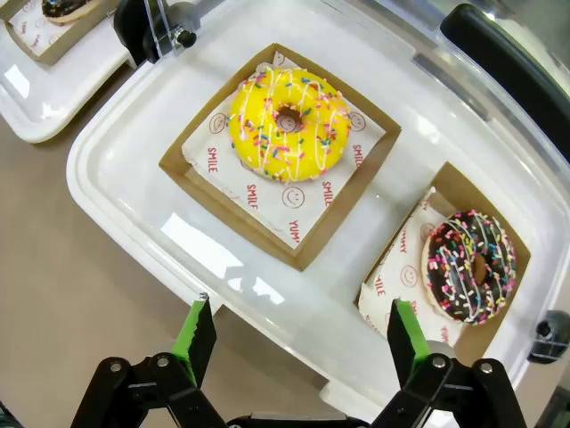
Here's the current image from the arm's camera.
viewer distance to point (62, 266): 230 millimetres
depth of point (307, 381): 239 millimetres
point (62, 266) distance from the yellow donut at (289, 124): 226 millimetres
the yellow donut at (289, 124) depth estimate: 242 millimetres
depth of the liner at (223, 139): 244 millimetres
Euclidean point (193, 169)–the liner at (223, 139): 33 millimetres
